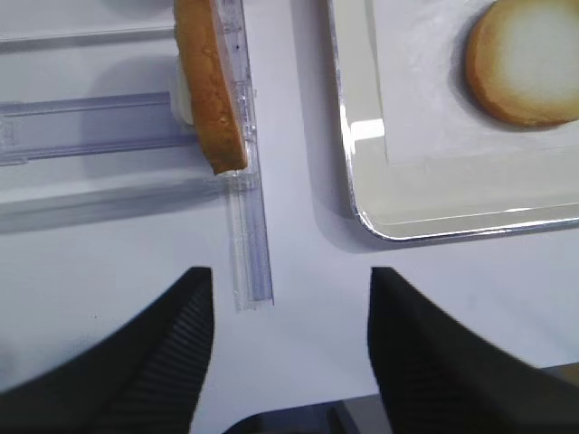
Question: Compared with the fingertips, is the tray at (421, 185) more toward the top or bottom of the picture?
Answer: The tray at (421, 185) is nearer the top of the picture than the fingertips.

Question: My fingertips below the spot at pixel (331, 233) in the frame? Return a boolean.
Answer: True.

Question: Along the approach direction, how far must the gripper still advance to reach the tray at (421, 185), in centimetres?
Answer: For the fingertips to be even with the tray at (421, 185), the arm must advance 17.8 cm.

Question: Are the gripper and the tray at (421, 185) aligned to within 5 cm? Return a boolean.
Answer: False

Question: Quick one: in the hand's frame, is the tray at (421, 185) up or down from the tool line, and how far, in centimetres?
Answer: The up/down move of the end effector in its own frame that lines it up with the tray at (421, 185) is 3.2 cm down.

